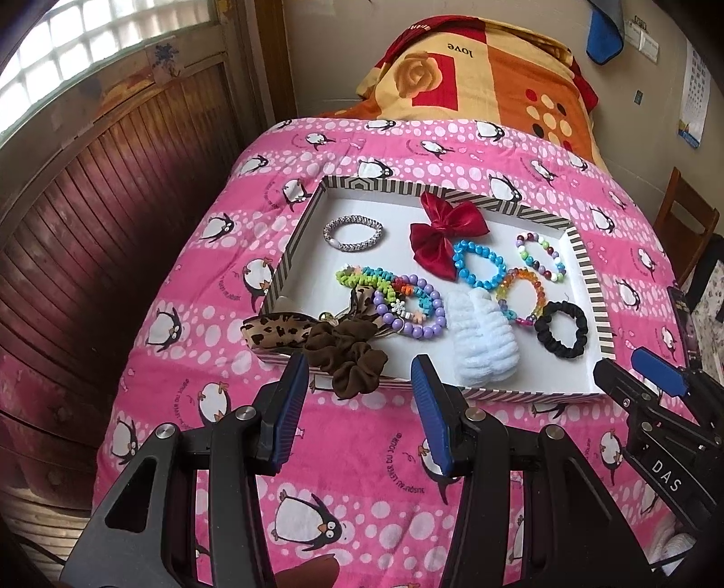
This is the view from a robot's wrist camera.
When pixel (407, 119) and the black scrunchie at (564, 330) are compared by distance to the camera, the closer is the black scrunchie at (564, 330).
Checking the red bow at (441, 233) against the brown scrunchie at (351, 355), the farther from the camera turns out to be the red bow.
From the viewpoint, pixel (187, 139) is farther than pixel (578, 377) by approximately 7.3 in.
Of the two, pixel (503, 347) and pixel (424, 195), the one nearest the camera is pixel (503, 347).
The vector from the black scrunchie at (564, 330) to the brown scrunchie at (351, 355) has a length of 8.9 in.
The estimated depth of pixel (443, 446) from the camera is 2.8 in.
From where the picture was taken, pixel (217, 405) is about 8.1 in away.
